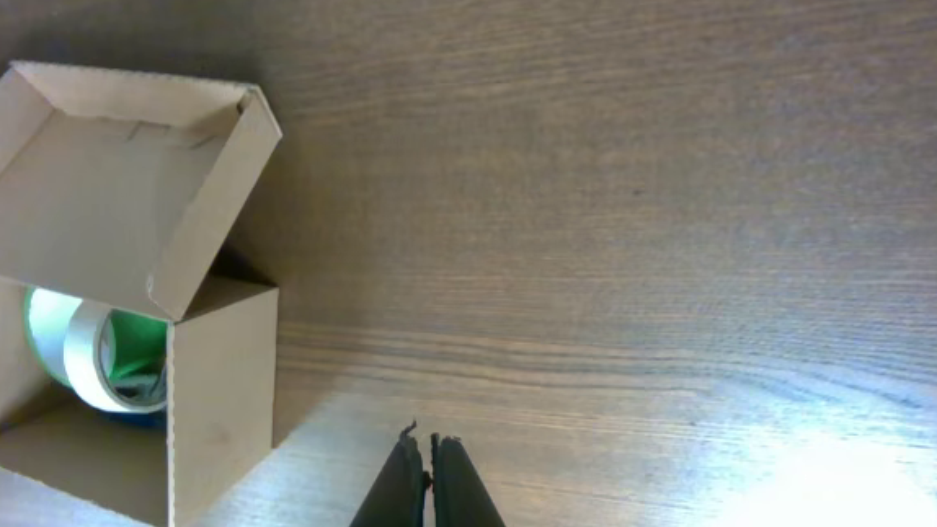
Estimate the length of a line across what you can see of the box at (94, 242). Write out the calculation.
Physical size ≈ 27.7 cm
Opposite edges: (90, 500), (98, 69)
Apparent size = √((98 - 90)² + (500 - 69)²) = 431 px
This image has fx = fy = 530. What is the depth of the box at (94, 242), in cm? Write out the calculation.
Distance = focal length · physical size / apparent size = 530 · 27.7 / 431 = 34.1 cm
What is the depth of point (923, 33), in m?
0.24
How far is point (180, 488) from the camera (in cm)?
30.1
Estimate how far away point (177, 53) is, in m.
0.37
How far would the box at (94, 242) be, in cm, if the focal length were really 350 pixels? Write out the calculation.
Distance = focal length · physical size / apparent size = 350 · 27.7 / 431 = 22.5 cm
